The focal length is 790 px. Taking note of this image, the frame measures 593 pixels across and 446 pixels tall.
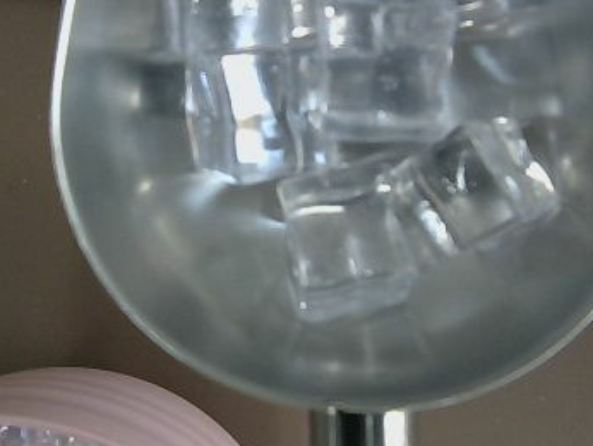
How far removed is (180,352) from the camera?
0.413 feet

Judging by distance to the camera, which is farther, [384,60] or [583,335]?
[583,335]

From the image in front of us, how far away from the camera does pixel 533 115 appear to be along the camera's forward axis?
144mm

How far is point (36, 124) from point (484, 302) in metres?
0.247

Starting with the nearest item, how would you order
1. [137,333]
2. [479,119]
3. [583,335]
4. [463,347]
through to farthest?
[463,347] < [479,119] < [583,335] < [137,333]

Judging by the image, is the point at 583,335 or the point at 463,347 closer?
the point at 463,347

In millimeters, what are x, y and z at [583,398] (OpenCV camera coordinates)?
(119, 73, 332)

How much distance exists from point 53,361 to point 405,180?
0.272m

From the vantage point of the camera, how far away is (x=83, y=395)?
0.940ft

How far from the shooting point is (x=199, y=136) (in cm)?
13.7

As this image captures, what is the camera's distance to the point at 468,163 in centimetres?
13.5

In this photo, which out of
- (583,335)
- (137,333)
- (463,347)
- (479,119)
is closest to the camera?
(463,347)

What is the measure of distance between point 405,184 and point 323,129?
1.7 centimetres

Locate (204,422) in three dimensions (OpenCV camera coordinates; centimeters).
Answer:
(-3.6, 7.9, 31.7)

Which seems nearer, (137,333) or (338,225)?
(338,225)

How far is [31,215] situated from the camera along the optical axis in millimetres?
341

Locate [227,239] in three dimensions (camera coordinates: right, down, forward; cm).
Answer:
(-1.2, 0.3, 13.4)

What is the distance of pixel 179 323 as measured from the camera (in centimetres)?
12.7

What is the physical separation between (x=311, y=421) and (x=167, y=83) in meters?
0.063

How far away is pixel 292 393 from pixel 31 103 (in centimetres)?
24.4

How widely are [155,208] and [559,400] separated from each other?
25.1cm

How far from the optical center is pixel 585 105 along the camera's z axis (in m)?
0.149

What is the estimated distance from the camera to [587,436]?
0.337 m
